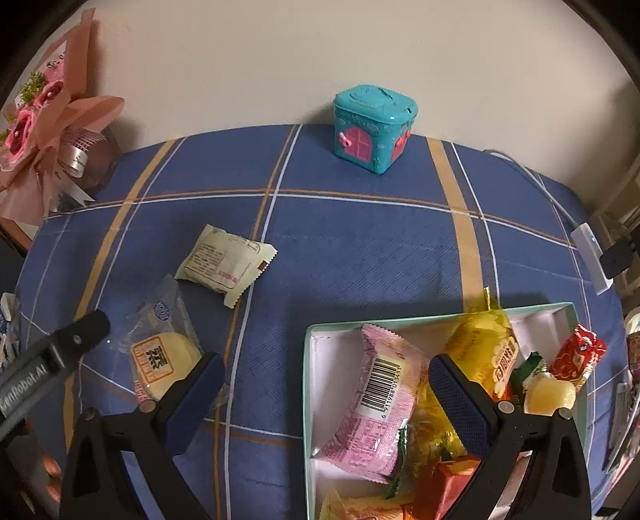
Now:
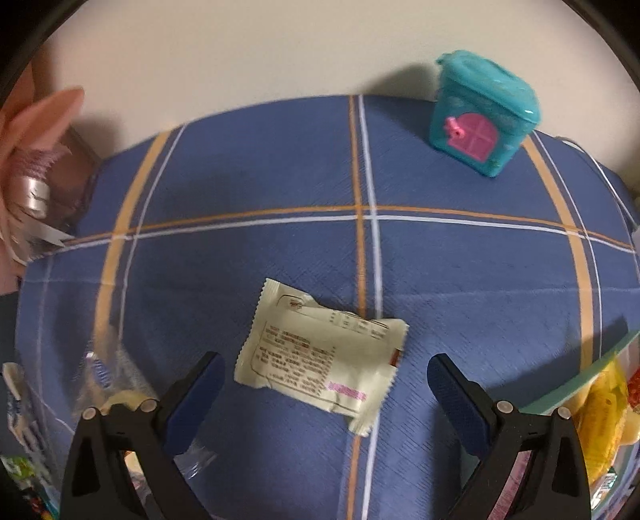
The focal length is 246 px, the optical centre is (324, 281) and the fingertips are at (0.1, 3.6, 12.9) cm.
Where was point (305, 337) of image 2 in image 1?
[213, 246]
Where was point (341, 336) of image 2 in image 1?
[231, 246]
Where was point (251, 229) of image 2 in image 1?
[206, 199]
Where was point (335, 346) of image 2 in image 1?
[227, 251]
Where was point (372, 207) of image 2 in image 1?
[276, 189]
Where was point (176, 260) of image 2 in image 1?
[161, 215]
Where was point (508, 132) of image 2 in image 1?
[375, 135]
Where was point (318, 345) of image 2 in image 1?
[219, 250]
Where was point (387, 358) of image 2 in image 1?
[255, 262]
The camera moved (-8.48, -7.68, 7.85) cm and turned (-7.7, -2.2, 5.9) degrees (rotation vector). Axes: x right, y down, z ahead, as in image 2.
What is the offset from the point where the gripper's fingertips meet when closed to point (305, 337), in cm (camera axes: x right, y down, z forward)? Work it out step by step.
Same point in image 1: (213, 246)
Lens distortion: small
Without the rotation = (213, 246) rotated by (7.7, 2.2, -5.9) degrees = (217, 224)
Disparity in y = 224 - 337 = -113 px
Pixels from centre = 224 - 281 = -57 px
Depth = (focal length * move down - pixels from centre * move ahead) / disparity = (246 * (-7.68) - (-57) * 7.85) / (-113) = (-1889.28 - (-447.45)) / (-113) = -1441.83 / (-113) = 12.8 cm
Right of the camera = (x - centre x) * depth / focal length = (305 - 324) * 12.8 / 246 = -1.0 cm
Down from the camera = (y - centre y) * depth / focal length = (337 - 281) * 12.8 / 246 = 2.9 cm
Offset = (right, down, depth) - fingertips = (-1.0, 2.9, 12.8) - (0.1, 3.6, 12.9) = (-1.1, -0.7, -0.1) cm
Is that point where the fingertips would close? yes
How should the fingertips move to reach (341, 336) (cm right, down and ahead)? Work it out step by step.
Same point in image 1: (231, 246)
Lens distortion: small
Without the rotation = (231, 246) rotated by (7.7, 2.2, -5.9) degrees = (235, 222)
Disparity in y = 222 - 336 = -114 px
Pixels from centre = 222 - 281 = -59 px
Depth = (focal length * move down - pixels from centre * move ahead) / disparity = (246 * (-7.68) - (-59) * 7.85) / (-114) = (-1889.28 - (-463.15)) / (-114) = -1426.13 / (-114) = 12.5 cm
Right of the camera = (x - centre x) * depth / focal length = (341 - 324) * 12.5 / 246 = 0.9 cm
Down from the camera = (y - centre y) * depth / focal length = (336 - 281) * 12.5 / 246 = 2.8 cm
Offset = (right, down, depth) - fingertips = (0.9, 2.8, 12.5) - (0.1, 3.6, 12.9) = (0.8, -0.8, -0.4) cm
Is that point where the fingertips would close? yes
